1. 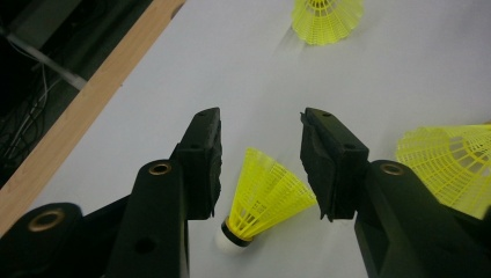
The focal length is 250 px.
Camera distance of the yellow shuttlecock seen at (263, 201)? 18.2 centimetres.
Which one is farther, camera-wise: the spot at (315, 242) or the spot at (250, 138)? That would be the spot at (250, 138).
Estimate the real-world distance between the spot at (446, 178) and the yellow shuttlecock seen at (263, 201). I get 13.2 centimetres.
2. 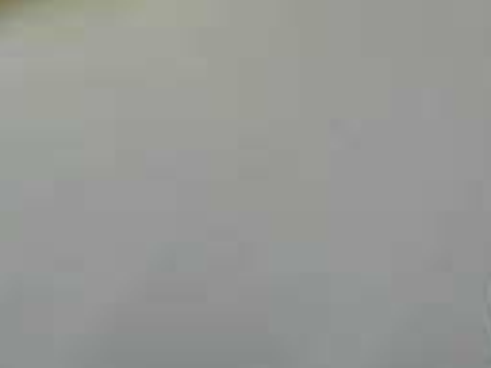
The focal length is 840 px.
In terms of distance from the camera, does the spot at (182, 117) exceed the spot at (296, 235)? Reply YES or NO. YES
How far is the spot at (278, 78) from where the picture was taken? Roughly 22.0 centimetres from the viewpoint.
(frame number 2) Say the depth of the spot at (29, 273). Close to 17.6 centimetres.
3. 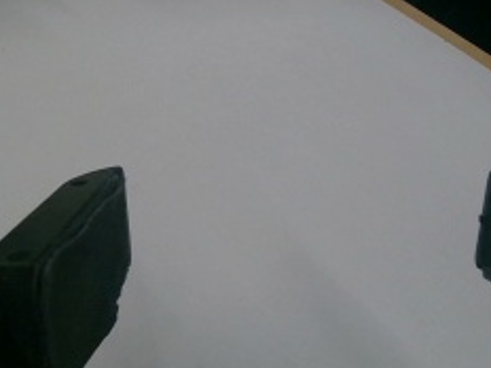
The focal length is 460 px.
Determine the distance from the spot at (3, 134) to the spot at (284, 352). approx 15.3 centimetres
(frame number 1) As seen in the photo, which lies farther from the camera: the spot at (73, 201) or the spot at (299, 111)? The spot at (73, 201) is more distant.
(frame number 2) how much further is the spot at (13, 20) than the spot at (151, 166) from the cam 5.3 centimetres behind.
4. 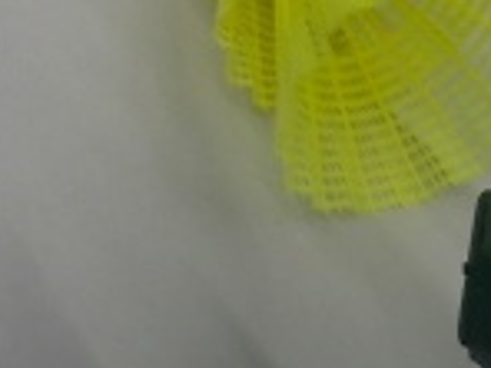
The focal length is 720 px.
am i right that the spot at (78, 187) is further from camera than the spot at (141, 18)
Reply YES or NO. NO
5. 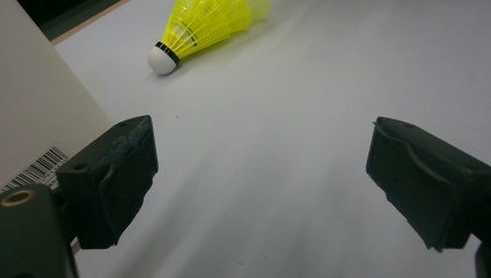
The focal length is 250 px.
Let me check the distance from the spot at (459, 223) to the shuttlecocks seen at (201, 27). Around 23.9 centimetres.
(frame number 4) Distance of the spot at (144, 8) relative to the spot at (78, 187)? It's about 5.6 centimetres.
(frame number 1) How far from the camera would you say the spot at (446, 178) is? Estimated at 17.9 centimetres.
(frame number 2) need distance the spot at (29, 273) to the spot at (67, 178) The distance is about 3.1 centimetres.
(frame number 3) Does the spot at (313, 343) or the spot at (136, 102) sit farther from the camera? It's the spot at (136, 102).
